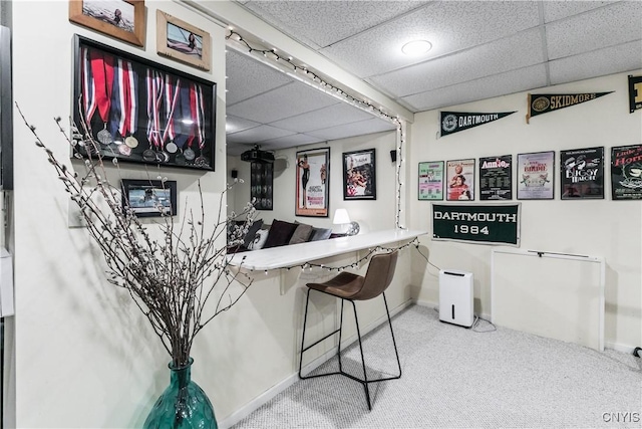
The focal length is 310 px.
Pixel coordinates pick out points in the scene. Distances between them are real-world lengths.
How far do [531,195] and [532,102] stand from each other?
866 millimetres

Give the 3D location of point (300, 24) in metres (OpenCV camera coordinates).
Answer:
(-0.13, -1.17, 1.89)

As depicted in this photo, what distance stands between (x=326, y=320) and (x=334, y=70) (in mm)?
1937

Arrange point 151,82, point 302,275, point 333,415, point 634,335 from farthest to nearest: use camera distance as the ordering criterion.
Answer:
point 634,335, point 302,275, point 333,415, point 151,82

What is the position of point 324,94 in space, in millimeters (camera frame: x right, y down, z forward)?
(31, -1056, 2715)

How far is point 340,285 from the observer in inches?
83.8

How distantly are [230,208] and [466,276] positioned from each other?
3872mm

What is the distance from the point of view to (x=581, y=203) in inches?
106

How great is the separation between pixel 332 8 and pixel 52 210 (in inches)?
65.5

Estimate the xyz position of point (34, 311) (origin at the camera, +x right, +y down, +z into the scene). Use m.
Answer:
(-0.98, 0.33, 1.05)

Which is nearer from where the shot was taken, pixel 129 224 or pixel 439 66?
pixel 129 224

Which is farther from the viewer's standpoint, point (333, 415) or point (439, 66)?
point (439, 66)

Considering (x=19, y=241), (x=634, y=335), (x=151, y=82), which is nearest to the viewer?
(x=19, y=241)

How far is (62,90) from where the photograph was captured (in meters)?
1.10

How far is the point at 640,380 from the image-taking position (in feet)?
6.88

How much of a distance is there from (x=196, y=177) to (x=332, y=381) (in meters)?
1.60

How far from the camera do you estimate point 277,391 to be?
1922 millimetres

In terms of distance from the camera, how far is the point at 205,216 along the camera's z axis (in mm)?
1521

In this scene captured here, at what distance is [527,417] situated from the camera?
68.8 inches

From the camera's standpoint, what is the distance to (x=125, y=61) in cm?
123

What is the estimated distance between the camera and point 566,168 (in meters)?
2.73

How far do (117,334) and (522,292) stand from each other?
321cm

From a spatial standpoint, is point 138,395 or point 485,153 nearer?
point 138,395
